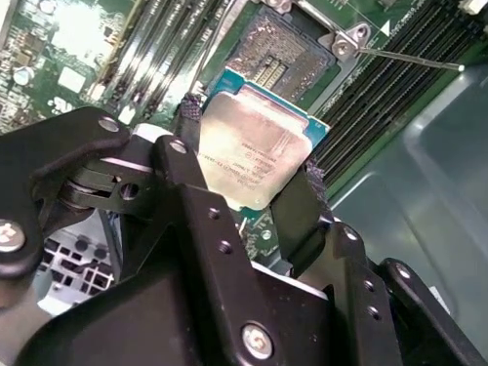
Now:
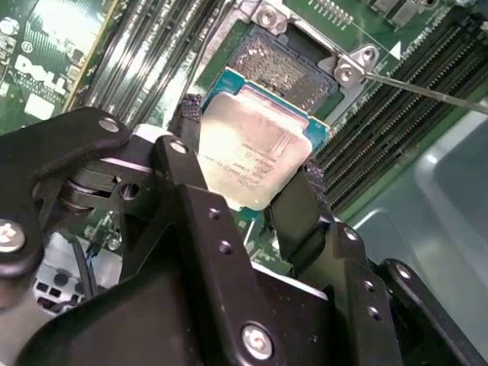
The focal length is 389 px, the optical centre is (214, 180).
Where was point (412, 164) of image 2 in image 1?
[401, 131]
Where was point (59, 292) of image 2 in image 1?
[79, 256]
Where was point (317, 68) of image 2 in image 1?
[317, 44]
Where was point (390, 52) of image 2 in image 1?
[381, 29]
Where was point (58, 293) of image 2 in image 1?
[79, 257]
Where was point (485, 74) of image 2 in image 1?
[463, 49]
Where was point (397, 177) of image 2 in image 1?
[388, 143]
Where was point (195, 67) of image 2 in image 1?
[211, 43]
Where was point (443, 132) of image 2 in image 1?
[428, 102]
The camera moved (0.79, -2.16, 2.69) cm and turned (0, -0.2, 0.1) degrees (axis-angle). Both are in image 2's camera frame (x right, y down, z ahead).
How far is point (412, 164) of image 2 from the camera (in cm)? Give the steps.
In image 1: (401, 131)
Lens distortion: small
Corrected for the turn = (401, 131) rotated by (0, 0.2, -0.1) degrees = (403, 131)
Parallax in y = 131 - 164 = -33 px
Pixels from centre = 131 - 180 = -49 px
Depth = (focal length * move down - pixels from centre * move ahead) / parallax = (389 * (-2.16) - (-49) * 2.69) / (-33) = (-840.24 - (-131.81)) / (-33) = -708.43 / (-33) = 21.5 cm
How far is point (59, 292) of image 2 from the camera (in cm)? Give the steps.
In image 1: (79, 256)
Lens distortion: small
Corrected for the turn = (79, 256) rotated by (0, 0.2, -0.1) degrees = (81, 256)
Parallax in y = 256 - 292 = -36 px
Pixels from centre = 256 - 180 = 76 px
Depth = (focal length * move down - pixels from centre * move ahead) / parallax = (389 * (-2.16) - 76 * 2.69) / (-36) = (-840.24 - 204.44) / (-36) = -1044.68 / (-36) = 29.0 cm
